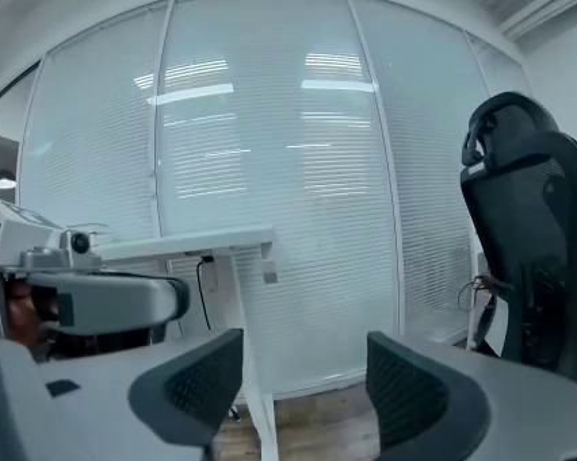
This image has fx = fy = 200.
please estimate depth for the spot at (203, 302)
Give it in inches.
It's 32.0 inches away.
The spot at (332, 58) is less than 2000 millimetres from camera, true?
Yes
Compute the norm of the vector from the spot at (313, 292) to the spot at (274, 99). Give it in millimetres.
Looks like 915 millimetres.
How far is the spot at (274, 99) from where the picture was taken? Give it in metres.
Looks like 0.854 metres.
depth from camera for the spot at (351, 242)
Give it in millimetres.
Maybe 901 millimetres.
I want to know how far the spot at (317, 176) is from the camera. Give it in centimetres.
Approximately 88.0 centimetres.
